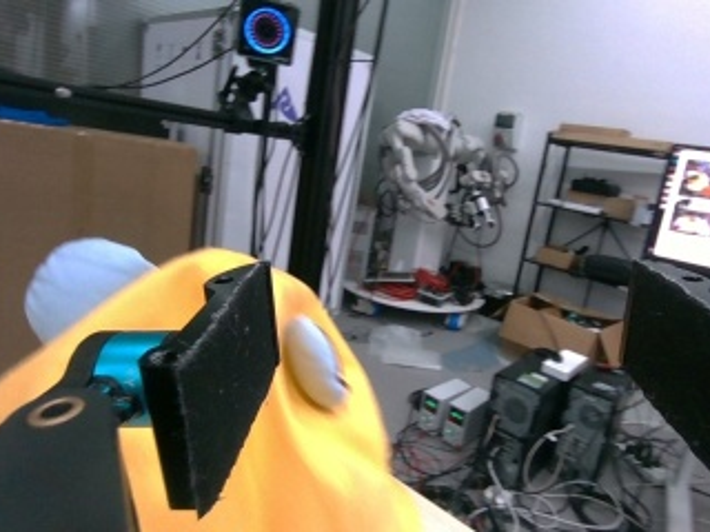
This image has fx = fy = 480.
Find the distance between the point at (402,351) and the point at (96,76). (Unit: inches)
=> Roughly 75.9 inches in a straight line.
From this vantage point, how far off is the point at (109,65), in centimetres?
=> It's roughly 227.8 centimetres from the lens.
